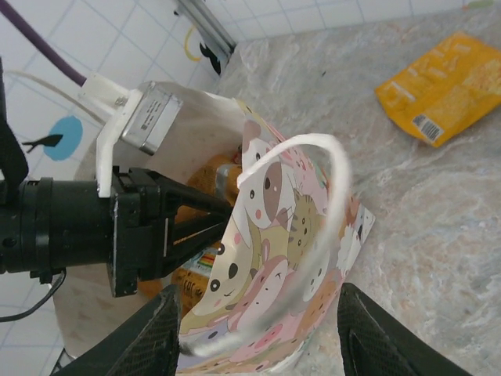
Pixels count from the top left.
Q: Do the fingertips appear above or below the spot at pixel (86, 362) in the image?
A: The fingertips appear above the spot at pixel (86, 362) in the image.
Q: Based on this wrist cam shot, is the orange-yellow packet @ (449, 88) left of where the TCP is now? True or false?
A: false
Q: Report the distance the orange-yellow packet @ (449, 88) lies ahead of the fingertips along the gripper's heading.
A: The orange-yellow packet @ (449, 88): 31.1 cm.
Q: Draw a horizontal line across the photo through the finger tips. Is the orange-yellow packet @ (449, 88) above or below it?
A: In the photo, the orange-yellow packet @ (449, 88) is above the finger tips.
